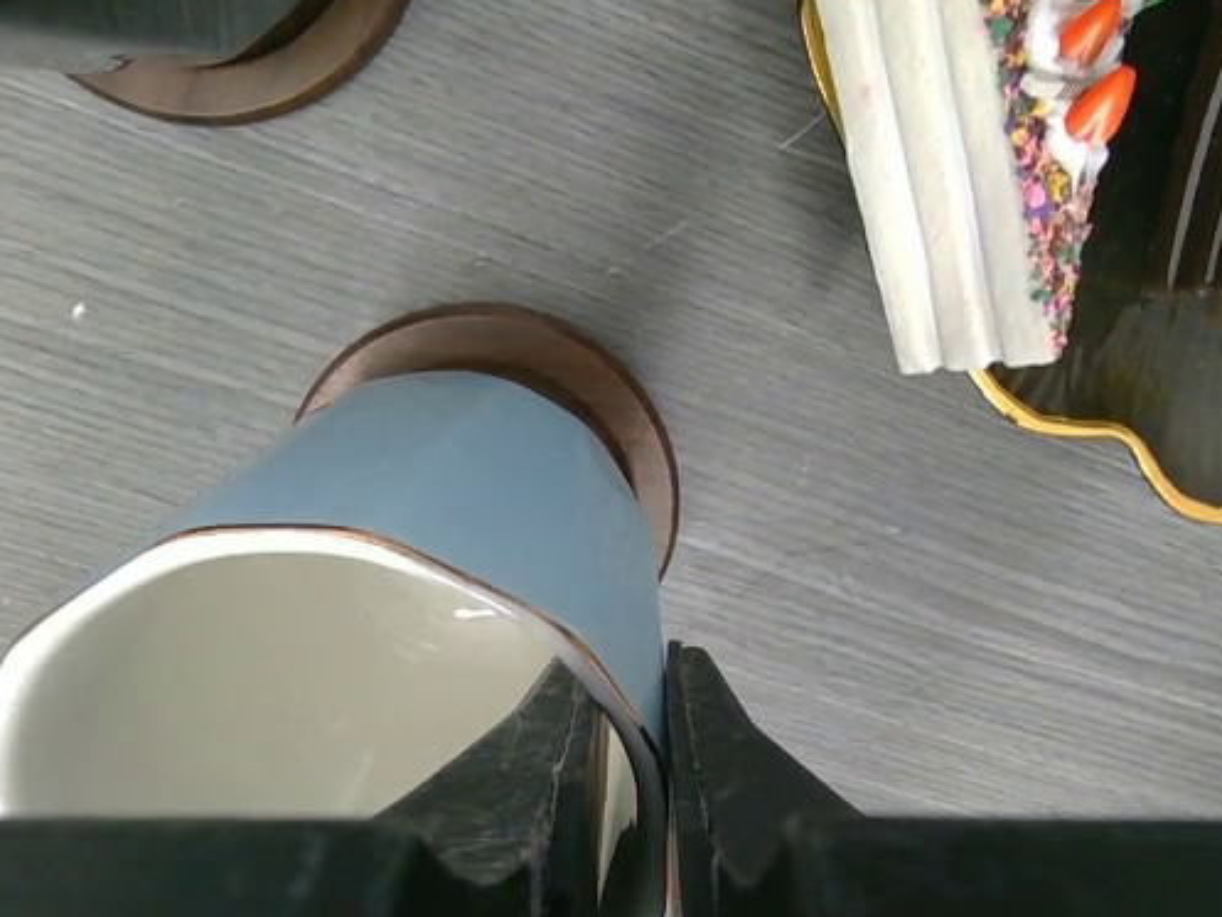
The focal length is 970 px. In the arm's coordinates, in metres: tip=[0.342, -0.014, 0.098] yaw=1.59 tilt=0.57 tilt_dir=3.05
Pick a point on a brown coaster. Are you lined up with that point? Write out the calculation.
Brown coaster: at (269, 79)
Going straight down, the gripper lands at: (634, 661)
Error right in the picture ≈ -0.068 m
Error up in the picture ≈ 0.092 m
Picture right, in the arm's axes = (cos(yaw), sin(yaw)) = (cos(1.59), sin(1.59)) = (-0.019, 1.000)
Picture up, in the arm's axes = (-sin(yaw), cos(yaw)) = (-1.000, -0.019)
Move = error right × picture right + error up × picture up = -0.068 × (-0.019, 1.000) + 0.092 × (-1.000, -0.019) = (-0.091, -0.070) m
Goal = tip + move = (0.342, -0.014) + (-0.091, -0.070) = (0.251, -0.084) m
Distance to move = √((-0.091)² + (-0.070)²) = 0.115 m
Lined up (within 0.02 m)? 0.115 ≥ 0.02, so no
